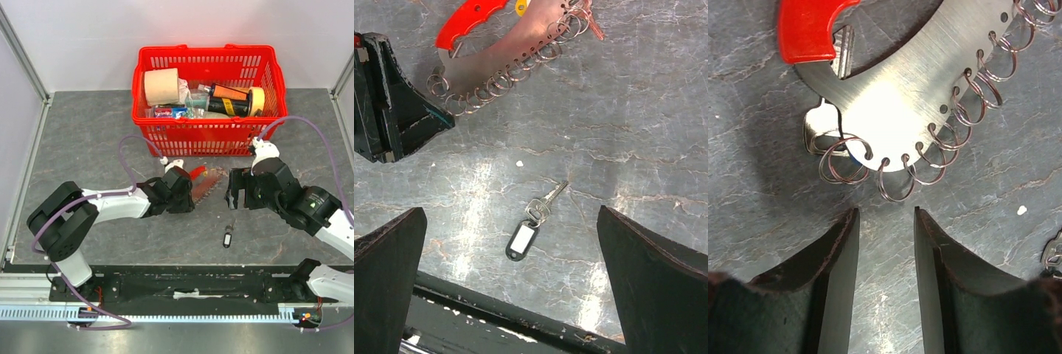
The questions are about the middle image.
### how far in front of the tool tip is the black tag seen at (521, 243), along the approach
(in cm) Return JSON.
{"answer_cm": 7.7}

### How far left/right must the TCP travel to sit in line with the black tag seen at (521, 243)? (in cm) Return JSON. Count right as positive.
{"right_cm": 1.0}

